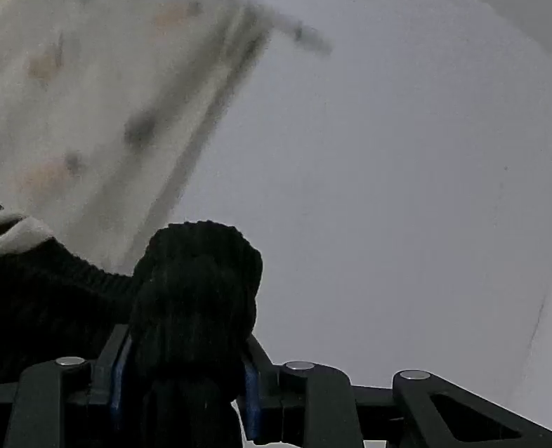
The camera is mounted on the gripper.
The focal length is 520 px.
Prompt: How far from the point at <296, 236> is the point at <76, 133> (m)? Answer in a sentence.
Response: The distance from the point at <76, 133> to the point at <296, 236> is 0.536 m.

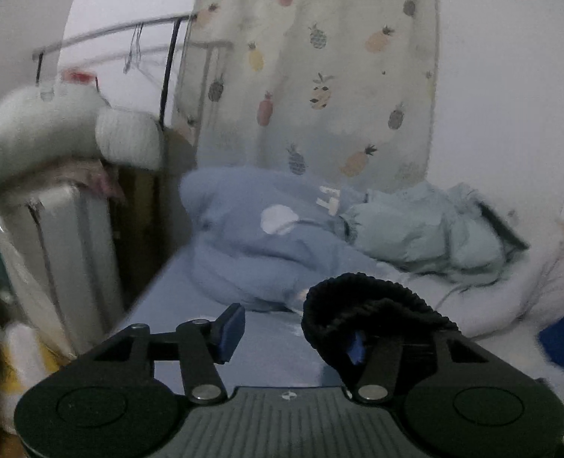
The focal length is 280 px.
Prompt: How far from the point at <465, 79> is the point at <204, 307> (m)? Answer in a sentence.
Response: The distance from the point at <204, 307> to the point at <465, 79> is 1.261 m.

